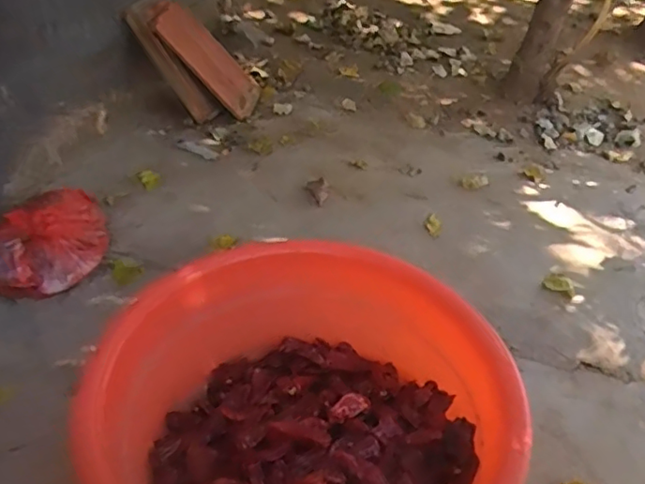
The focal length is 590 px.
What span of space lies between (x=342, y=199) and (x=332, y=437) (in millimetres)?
669

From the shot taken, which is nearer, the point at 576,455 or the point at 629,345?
the point at 576,455

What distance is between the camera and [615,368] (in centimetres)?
109.4

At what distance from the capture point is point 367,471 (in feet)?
2.590

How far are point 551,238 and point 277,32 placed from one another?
1.139 m

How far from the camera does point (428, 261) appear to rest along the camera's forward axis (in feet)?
4.189

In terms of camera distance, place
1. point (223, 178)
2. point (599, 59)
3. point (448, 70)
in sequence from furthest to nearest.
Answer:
1. point (599, 59)
2. point (448, 70)
3. point (223, 178)

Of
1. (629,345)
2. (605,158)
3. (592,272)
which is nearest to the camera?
(629,345)

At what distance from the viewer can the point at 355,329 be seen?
1.044 m

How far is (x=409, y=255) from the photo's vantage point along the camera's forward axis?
4.218 ft

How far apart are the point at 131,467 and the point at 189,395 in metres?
0.179

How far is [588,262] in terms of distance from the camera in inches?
50.52

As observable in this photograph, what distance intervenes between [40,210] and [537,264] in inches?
39.92

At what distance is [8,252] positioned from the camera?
3.747ft

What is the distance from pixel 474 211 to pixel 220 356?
702 millimetres

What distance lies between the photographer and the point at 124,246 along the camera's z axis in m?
1.247

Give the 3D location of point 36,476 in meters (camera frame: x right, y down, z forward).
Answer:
(-0.427, 0.350, 0.908)

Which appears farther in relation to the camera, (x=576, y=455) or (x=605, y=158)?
(x=605, y=158)

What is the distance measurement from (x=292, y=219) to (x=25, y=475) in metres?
0.704

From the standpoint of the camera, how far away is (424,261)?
4.179 feet

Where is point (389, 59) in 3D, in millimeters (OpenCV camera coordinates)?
(216, -587, 1898)

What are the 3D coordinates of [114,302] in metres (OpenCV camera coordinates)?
(-0.402, 0.117, 1.171)

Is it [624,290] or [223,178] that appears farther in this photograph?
[223,178]
